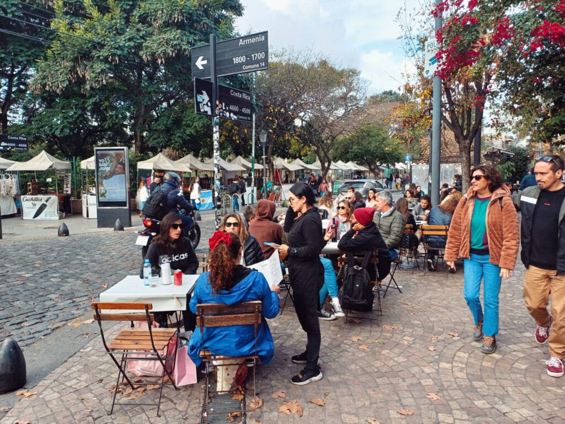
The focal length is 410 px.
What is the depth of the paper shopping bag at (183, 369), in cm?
361.3
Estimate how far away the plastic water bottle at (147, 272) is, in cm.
405.5
